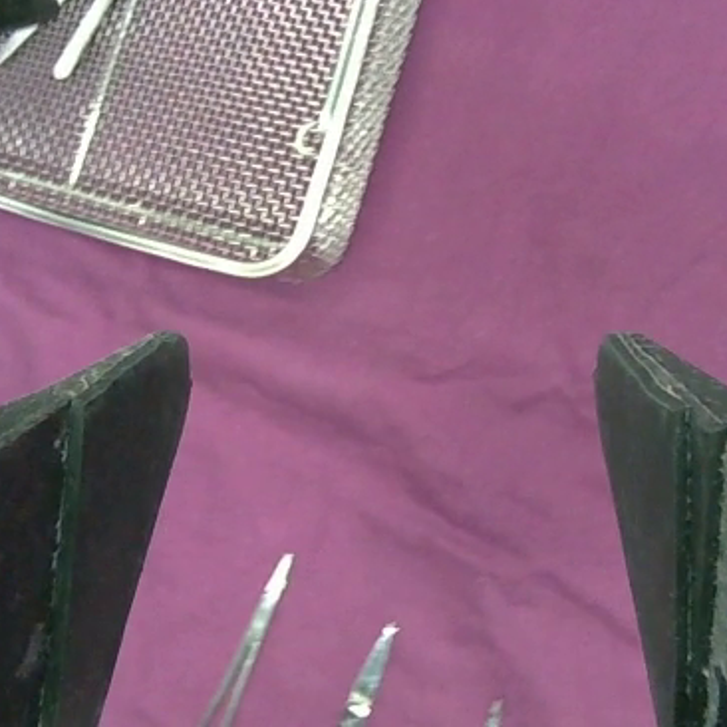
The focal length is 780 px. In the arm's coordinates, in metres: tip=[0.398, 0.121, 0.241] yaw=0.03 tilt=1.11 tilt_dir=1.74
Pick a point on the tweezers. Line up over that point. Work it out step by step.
Tweezers: pixel (229, 692)
Spot straight below the gripper: (532, 392)
Error right in the picture ≈ -0.151 m
Error up in the picture ≈ -0.141 m
Picture right, in the arm's axes = (cos(yaw), sin(yaw)) = (cos(0.03), sin(0.03)) = (1.000, 0.030)
Picture up, in the arm's axes = (-sin(yaw), cos(yaw)) = (-0.030, 1.000)
Move = error right × picture right + error up × picture up = -0.151 × (1.000, 0.030) + (-0.141) × (-0.030, 1.000) = (-0.147, -0.146) m
Goal = tip + move = (0.398, 0.121) + (-0.147, -0.146) = (0.251, -0.025) m
Length of the move = √((-0.147)² + (-0.146)²) = 0.207 m
Lined up already (within 0.02 m)? 0.207 ≥ 0.02, so no
